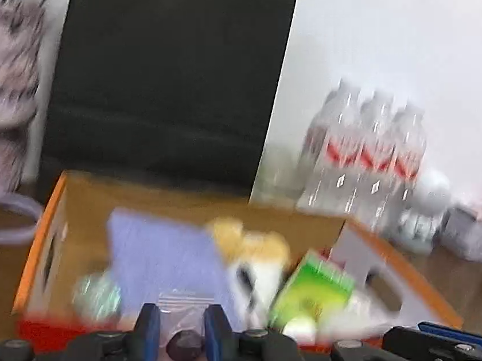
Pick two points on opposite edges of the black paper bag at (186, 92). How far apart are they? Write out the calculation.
Physical size ≈ 25.2 cm
Edge pixels: (55, 64), (271, 110)
Size in pixels = √((271 − 55)² + (110 − 64)²) = 221 px
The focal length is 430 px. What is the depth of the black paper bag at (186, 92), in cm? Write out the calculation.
Depth = focal length × physical size ÷ size in pixels = 430 × 25.2 ÷ 221 = 49.0 cm
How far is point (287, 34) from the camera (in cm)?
45.1
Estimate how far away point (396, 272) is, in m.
0.385
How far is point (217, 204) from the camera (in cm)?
45.2
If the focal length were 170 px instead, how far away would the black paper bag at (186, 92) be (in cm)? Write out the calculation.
Depth = focal length × physical size ÷ size in pixels = 170 × 25.2 ÷ 221 = 19.4 cm
